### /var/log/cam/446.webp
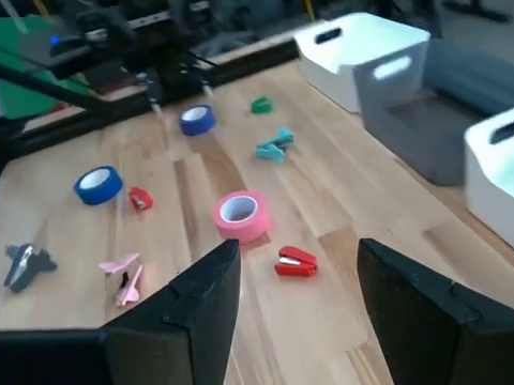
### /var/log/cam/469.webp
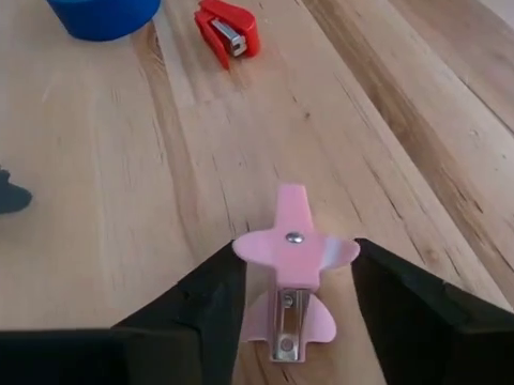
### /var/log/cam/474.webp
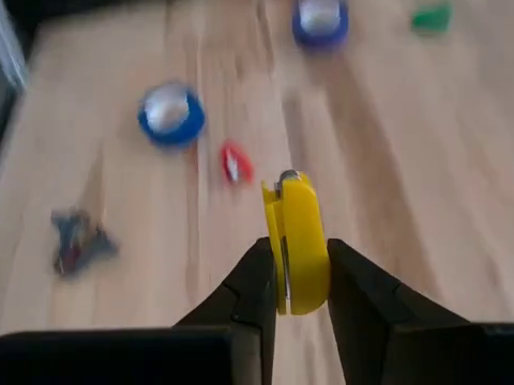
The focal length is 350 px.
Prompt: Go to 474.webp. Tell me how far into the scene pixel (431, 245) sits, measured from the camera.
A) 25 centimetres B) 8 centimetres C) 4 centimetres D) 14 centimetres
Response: A

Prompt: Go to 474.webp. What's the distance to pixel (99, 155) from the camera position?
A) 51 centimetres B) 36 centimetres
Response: B

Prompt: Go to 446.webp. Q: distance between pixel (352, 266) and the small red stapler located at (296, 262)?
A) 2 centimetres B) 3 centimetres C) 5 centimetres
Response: C

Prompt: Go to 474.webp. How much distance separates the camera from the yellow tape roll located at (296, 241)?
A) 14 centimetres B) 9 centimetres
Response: B

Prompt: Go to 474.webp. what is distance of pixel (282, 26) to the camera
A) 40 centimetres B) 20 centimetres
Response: A

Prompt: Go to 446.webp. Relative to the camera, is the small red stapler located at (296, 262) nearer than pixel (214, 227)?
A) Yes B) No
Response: A

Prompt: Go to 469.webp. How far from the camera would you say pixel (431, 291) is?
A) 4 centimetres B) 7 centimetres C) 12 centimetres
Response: B

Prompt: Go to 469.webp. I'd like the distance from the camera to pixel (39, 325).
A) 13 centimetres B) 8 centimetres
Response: A

